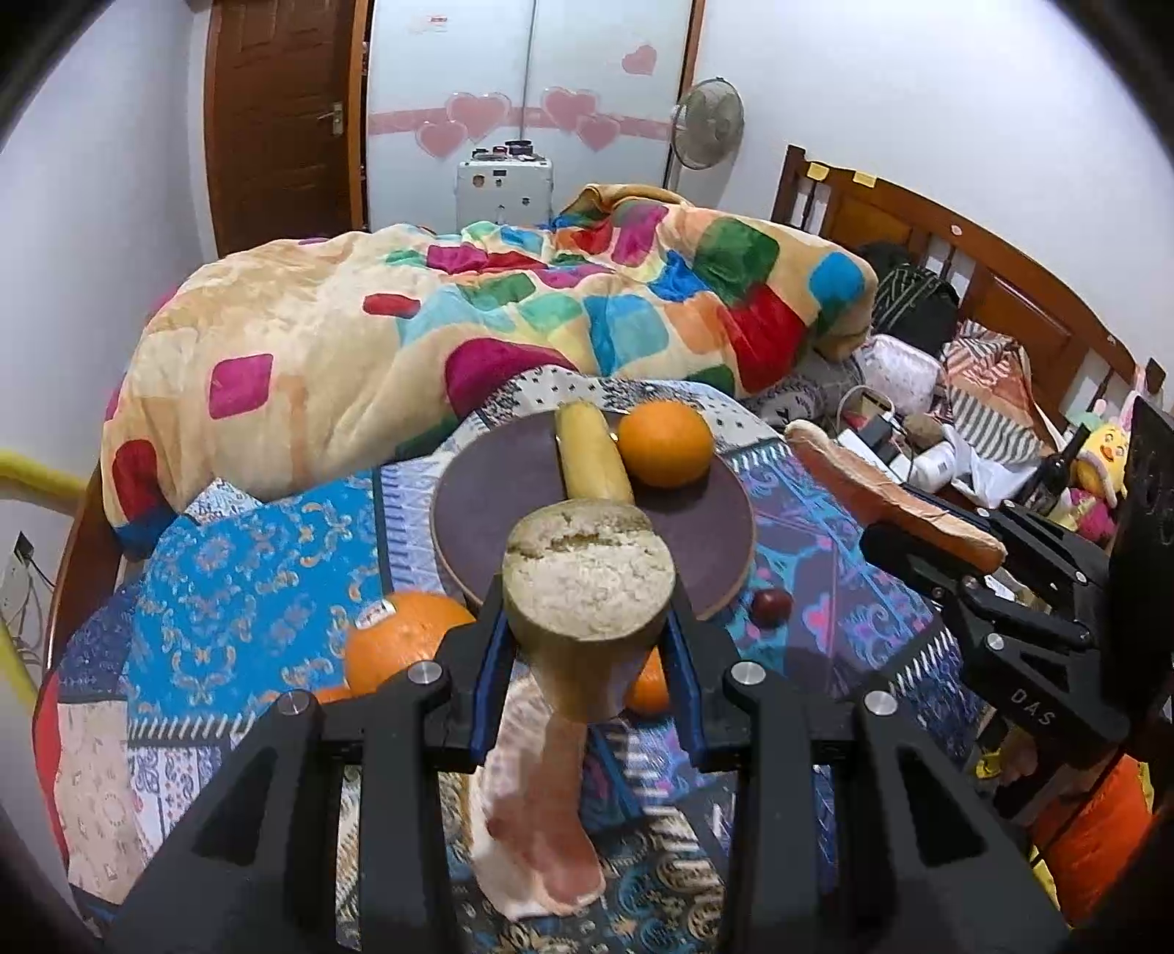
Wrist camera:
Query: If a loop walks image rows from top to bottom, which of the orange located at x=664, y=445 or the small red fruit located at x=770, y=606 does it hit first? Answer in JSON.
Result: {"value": "the orange"}
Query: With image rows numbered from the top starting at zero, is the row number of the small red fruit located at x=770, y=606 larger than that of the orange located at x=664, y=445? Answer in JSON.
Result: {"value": "yes"}
